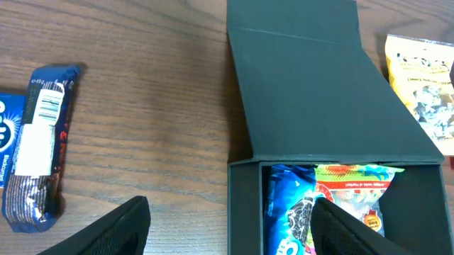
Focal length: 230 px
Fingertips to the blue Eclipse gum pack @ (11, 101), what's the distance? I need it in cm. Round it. Estimated at 21 cm.
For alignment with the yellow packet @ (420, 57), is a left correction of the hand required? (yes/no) No.
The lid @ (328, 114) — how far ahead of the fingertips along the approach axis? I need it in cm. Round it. Approx. 13 cm.
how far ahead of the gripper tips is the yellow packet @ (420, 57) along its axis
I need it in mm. Approximately 263 mm.
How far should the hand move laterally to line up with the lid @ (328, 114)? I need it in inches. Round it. Should be 4 in right.
